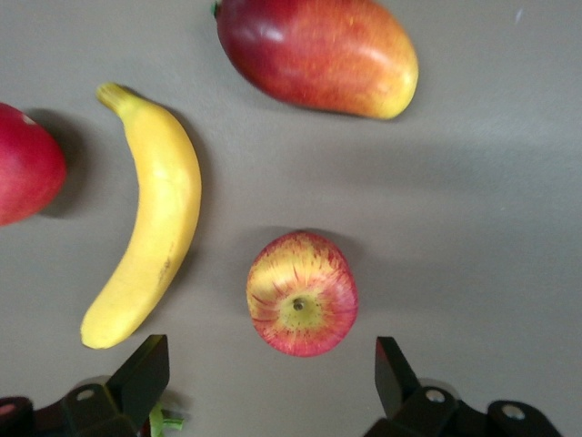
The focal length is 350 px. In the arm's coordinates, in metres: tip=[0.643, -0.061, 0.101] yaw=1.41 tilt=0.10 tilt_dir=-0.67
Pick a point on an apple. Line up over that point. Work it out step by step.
Apple: pixel (302, 306)
Spot straight below the gripper: (279, 317)
Offset right in the image ≈ 0.013 m
Offset up in the image ≈ 0.006 m
Image right, in the arm's axes = (cos(yaw), sin(yaw)) = (cos(1.41), sin(1.41)) = (0.160, 0.987)
Image up, in the arm's axes = (-sin(yaw), cos(yaw)) = (-0.987, 0.160)
Move = offset right * image right + offset up * image up = 0.013 * (0.160, 0.987) + 0.006 * (-0.987, 0.160) = (-0.004, 0.014) m
Target = tip + move = (0.643, -0.061) + (-0.004, 0.014) = (0.639, -0.047) m
Distance to move = sqrt((-0.004)^2 + 0.014^2) = 0.015 m
Lined up before the move (within 0.02 m)? 0.015 < 0.02, so yes
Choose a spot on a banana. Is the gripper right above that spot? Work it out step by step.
Banana: pixel (145, 236)
Spot straight below the gripper: (279, 317)
Offset right in the image ≈ -0.087 m
Offset up in the image ≈ 0.045 m
Image right, in the arm's axes = (cos(yaw), sin(yaw)) = (cos(1.41), sin(1.41)) = (0.160, 0.987)
Image up, in the arm's axes = (-sin(yaw), cos(yaw)) = (-0.987, 0.160)
Move = offset right * image right + offset up * image up = -0.087 * (0.160, 0.987) + 0.045 * (-0.987, 0.160) = (-0.058, -0.079) m
Target = tip + move = (0.643, -0.061) + (-0.058, -0.079) = (0.585, -0.140) m
Distance to move = sqrt((-0.058)^2 + (-0.079)^2) = 0.098 m
Lined up (within 0.02 m)? 0.098 >= 0.02, so no
